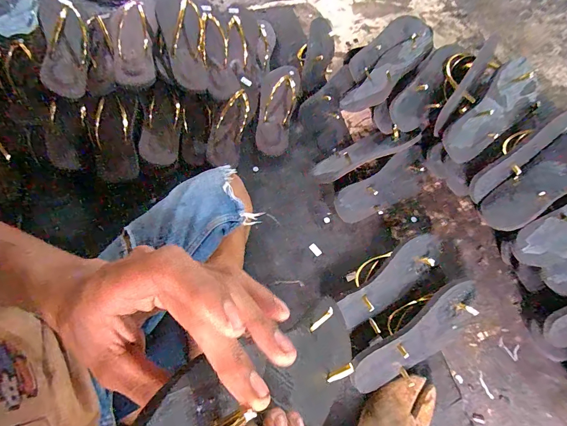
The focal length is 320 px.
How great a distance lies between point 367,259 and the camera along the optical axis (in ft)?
1.974

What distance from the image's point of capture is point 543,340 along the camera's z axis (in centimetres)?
51.2

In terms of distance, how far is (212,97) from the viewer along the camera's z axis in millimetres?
693

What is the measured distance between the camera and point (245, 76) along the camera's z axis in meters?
0.741

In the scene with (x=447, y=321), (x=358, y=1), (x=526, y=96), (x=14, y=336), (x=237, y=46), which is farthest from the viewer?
(x=358, y=1)

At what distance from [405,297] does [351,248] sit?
12.7 cm

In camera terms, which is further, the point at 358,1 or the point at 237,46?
the point at 358,1

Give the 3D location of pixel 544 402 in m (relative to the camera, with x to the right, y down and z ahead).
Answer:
(0.416, 0.301, 0.516)

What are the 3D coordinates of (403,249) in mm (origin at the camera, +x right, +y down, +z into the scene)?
(205, 62, 554)

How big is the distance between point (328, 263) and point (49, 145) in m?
0.608

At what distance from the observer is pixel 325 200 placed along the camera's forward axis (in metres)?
0.650

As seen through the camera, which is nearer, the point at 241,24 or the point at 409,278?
the point at 409,278

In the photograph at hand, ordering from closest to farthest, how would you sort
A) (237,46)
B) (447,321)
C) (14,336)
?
(14,336) < (447,321) < (237,46)

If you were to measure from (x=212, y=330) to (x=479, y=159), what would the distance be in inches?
24.51

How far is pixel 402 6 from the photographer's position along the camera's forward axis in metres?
0.984

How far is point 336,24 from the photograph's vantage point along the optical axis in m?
0.949

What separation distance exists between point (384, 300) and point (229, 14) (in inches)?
28.96

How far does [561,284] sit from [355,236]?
1.097 feet

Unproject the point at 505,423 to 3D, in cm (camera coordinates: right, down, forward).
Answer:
(34.6, 32.8, 50.4)

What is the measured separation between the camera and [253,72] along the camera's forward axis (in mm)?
761

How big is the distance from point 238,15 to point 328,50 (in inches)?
9.81

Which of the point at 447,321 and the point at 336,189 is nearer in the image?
the point at 447,321

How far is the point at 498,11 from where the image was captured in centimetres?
98.0
